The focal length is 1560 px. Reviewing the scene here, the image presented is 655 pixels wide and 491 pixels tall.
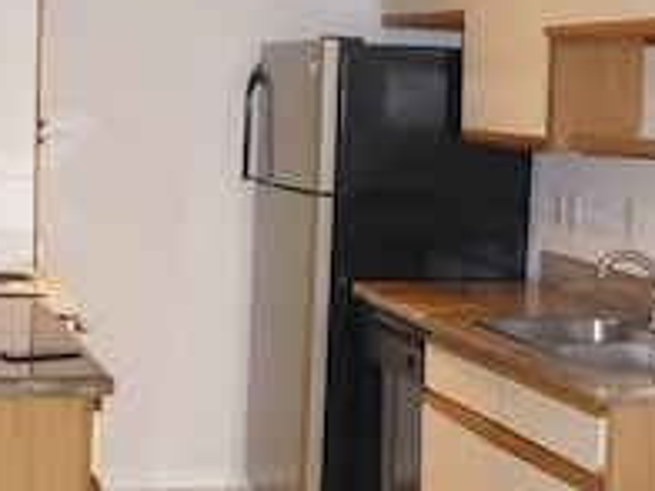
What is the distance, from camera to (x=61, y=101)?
5268 mm

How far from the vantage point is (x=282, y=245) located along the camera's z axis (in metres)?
5.15

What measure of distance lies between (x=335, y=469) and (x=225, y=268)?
3.14 feet

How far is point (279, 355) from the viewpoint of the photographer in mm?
5177

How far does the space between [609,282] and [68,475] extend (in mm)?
1979

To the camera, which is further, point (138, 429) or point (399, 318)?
point (138, 429)

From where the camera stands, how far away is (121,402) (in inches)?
215

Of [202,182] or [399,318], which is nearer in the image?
[399,318]

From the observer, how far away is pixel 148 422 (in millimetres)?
5480

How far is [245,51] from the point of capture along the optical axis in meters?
5.43

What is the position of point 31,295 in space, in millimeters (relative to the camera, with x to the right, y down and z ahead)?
(-798, 135, 4242)

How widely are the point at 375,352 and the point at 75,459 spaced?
1.80m

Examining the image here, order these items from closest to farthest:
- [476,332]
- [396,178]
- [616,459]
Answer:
[616,459] < [476,332] < [396,178]

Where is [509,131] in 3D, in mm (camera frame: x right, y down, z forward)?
(510, -318, 4369)

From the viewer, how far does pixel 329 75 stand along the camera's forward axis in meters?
4.77

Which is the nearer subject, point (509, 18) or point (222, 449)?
point (509, 18)

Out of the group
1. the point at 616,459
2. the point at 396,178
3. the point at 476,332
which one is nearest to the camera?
the point at 616,459

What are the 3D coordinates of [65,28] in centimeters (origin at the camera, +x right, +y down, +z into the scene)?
(-88, -73, 524)

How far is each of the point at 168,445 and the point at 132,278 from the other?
2.00ft

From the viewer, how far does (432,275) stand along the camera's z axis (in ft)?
16.2

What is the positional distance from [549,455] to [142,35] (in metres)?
2.52

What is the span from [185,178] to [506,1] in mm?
1524

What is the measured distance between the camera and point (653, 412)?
3.16 metres
